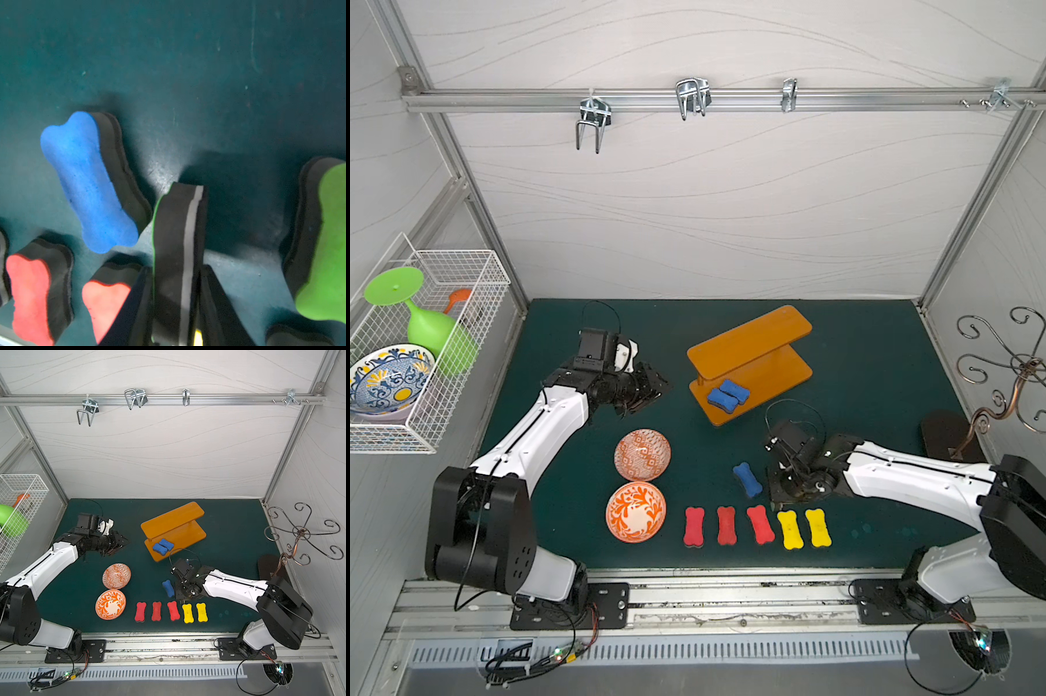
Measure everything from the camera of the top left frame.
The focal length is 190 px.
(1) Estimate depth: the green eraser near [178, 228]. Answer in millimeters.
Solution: 82 mm
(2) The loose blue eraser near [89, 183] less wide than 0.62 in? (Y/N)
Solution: N
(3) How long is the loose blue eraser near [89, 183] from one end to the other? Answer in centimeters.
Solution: 7.2 cm
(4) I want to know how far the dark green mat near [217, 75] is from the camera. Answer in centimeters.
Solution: 9.9 cm
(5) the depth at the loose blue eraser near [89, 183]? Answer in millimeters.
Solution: 104 mm
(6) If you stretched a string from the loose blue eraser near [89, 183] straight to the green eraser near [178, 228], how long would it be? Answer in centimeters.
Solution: 5.4 cm
